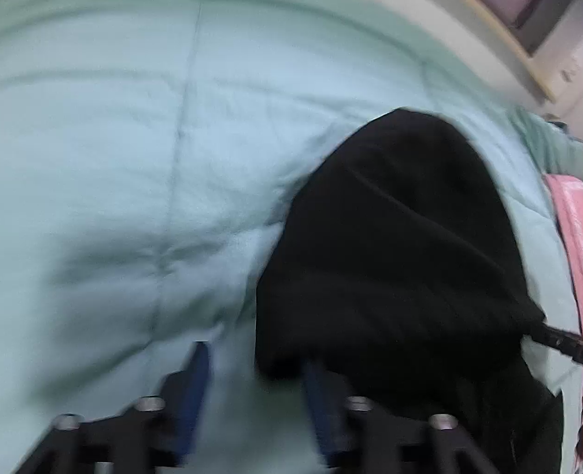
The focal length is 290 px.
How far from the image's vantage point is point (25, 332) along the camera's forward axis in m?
0.089

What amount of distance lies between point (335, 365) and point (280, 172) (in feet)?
0.426

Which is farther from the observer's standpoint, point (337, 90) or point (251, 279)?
point (337, 90)

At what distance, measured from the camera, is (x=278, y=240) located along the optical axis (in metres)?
0.163

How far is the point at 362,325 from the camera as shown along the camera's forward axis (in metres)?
0.119

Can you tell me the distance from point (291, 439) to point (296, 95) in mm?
269

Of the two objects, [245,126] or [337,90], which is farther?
[337,90]

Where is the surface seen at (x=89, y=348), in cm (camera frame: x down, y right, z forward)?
(5.1, -9.6, 10.3)

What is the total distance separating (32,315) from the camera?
0.095 m

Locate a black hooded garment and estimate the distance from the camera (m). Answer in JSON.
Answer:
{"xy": [398, 255], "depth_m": 0.138}

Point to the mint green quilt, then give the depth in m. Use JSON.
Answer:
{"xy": [77, 167], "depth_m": 0.139}

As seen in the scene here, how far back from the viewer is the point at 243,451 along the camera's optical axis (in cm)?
10.2

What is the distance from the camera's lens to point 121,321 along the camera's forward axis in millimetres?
116

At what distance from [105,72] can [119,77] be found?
18mm

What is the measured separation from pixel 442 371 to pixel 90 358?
182mm

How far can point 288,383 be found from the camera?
0.422 ft

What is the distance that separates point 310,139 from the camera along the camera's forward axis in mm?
224

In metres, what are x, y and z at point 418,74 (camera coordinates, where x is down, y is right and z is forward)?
(-0.289, 0.227, 0.405)

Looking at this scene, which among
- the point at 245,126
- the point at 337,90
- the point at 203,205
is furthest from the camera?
the point at 337,90
